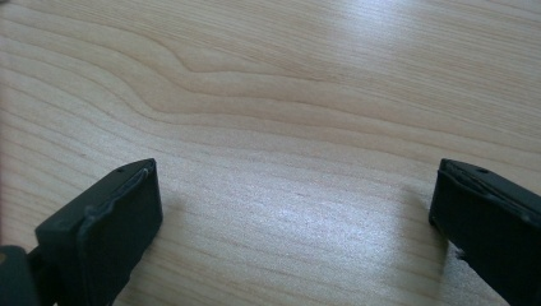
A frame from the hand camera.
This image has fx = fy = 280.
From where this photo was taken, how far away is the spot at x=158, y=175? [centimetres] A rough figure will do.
11
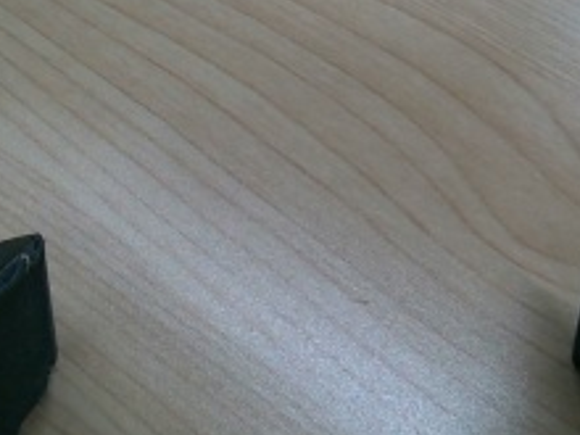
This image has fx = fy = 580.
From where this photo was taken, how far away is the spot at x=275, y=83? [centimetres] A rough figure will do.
13
